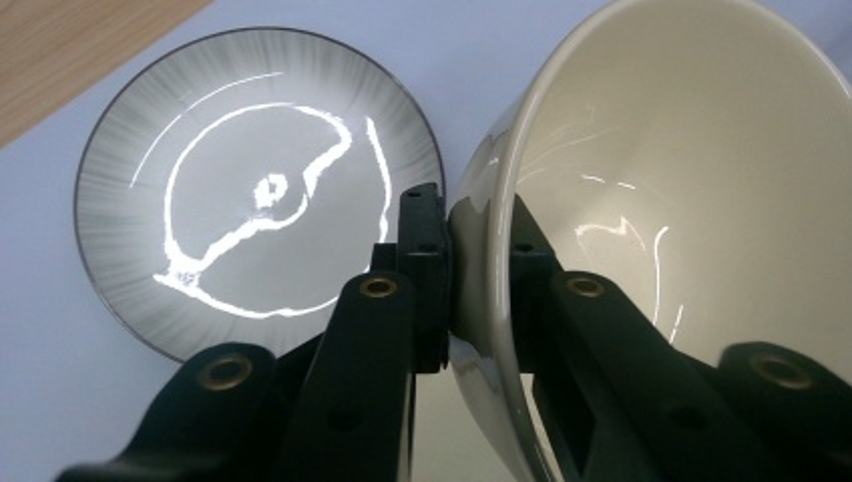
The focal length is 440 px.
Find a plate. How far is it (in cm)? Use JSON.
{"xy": [262, 145], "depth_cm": 24.7}
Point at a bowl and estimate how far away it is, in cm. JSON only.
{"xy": [666, 147], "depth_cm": 15.5}
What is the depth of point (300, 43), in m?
0.235
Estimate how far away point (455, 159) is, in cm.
26.3
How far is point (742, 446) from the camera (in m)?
0.045
